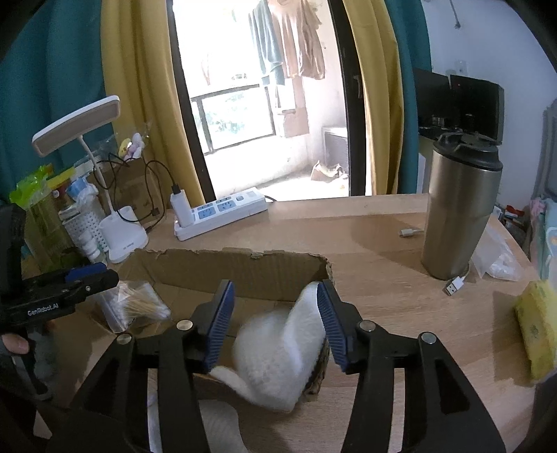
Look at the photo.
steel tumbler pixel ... (459, 208)
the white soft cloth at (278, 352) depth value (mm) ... 114
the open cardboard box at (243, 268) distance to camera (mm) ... 225
